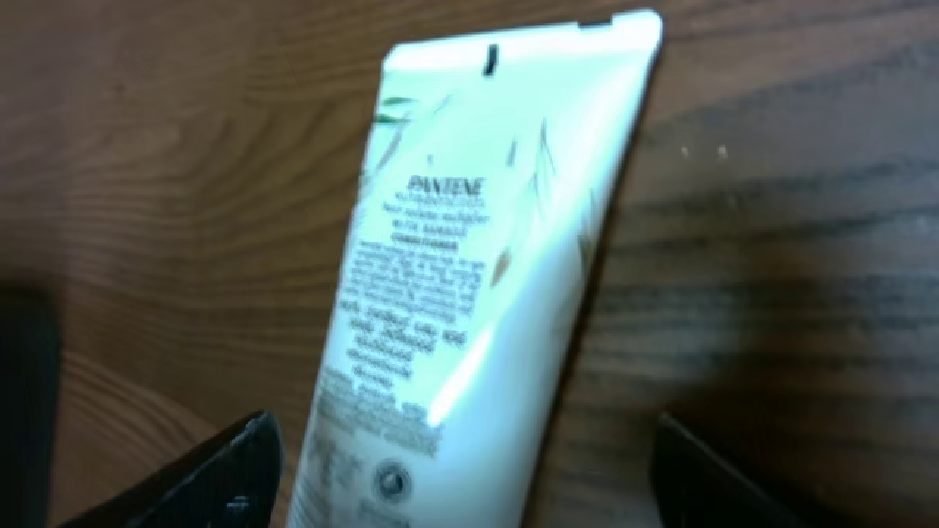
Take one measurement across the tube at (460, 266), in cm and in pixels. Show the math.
Physical size: about 5.6 cm
Edge pixels: (347, 242), (582, 292)
Size in the image = sqrt((582 - 347)^2 + (292 - 242)^2) = 240 px
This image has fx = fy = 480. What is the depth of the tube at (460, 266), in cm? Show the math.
Depth = focal length * physical size / size in the image = 480 * 5.6 / 240 = 11.2 cm
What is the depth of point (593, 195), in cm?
9.6
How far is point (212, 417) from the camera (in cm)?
18.8
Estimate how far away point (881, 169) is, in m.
0.083
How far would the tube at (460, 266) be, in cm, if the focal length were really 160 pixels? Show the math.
Depth = focal length * physical size / size in the image = 160 * 5.6 / 240 = 3.7 cm
